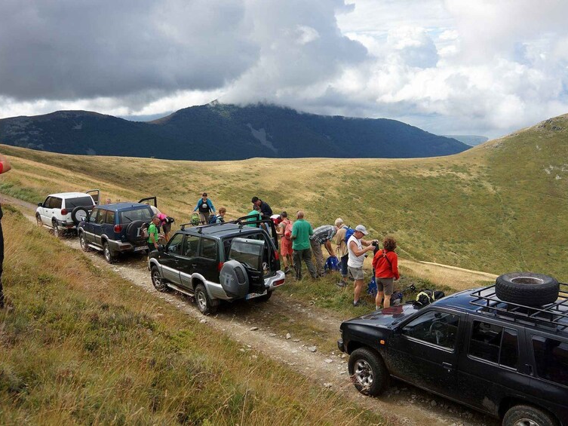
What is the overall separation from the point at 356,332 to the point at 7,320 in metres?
5.30

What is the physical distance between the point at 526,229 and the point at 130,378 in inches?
2602

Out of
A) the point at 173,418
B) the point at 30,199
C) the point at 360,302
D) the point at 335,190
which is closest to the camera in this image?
the point at 173,418

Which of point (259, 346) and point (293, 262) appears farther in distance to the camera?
point (293, 262)

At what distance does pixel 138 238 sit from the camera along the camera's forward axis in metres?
14.7

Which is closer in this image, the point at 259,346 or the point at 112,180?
the point at 259,346

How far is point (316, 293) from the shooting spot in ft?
37.1

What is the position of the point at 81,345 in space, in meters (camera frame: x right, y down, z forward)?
(-2.52, 1.65, 4.86)

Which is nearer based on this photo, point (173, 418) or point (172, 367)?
point (173, 418)

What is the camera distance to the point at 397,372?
21.9 feet

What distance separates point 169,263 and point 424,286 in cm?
711

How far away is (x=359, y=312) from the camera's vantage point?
10.1 meters

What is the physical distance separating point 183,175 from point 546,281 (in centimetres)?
6009

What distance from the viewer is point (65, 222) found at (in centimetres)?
1820

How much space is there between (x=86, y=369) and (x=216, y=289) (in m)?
5.71

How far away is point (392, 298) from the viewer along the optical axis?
10.2 metres

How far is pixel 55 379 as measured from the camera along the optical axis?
12.4 ft

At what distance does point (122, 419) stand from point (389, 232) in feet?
165

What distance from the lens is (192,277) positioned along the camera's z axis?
10464 millimetres

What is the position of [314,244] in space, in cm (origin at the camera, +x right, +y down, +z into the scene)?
(93, 98, 1250)

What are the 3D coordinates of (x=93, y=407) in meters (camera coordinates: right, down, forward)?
(-1.68, 1.71, 3.44)

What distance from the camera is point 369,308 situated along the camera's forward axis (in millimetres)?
10174

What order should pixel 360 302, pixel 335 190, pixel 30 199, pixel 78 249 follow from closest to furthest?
pixel 360 302 < pixel 78 249 < pixel 30 199 < pixel 335 190
